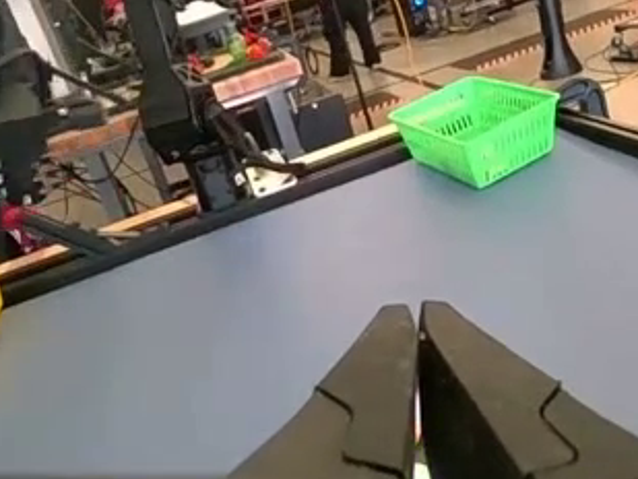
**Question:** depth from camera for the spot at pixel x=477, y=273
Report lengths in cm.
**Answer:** 50.2 centimetres

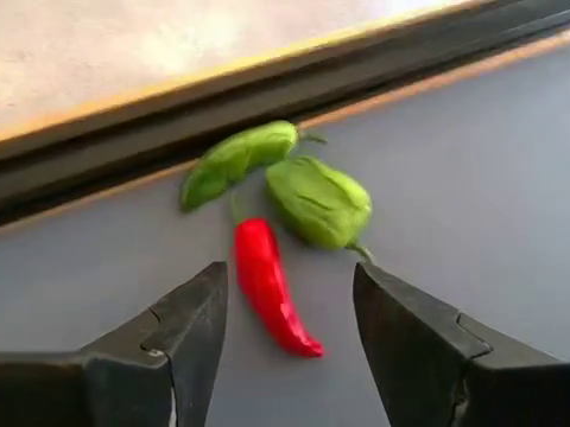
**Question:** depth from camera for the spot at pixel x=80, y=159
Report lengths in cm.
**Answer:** 12.5 centimetres

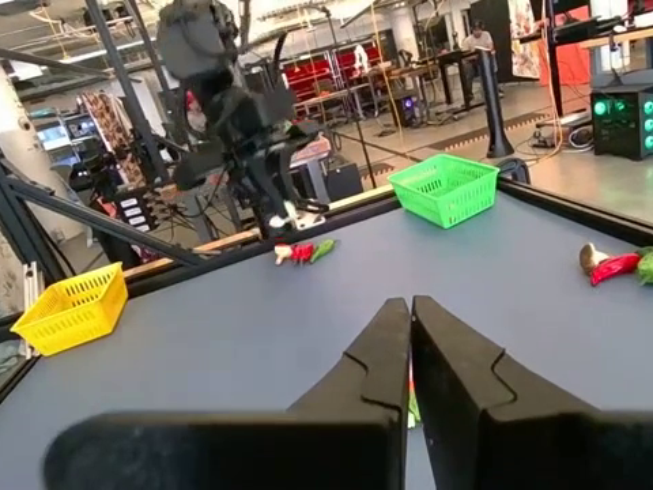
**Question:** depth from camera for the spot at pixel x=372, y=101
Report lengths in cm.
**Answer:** 434.6 centimetres

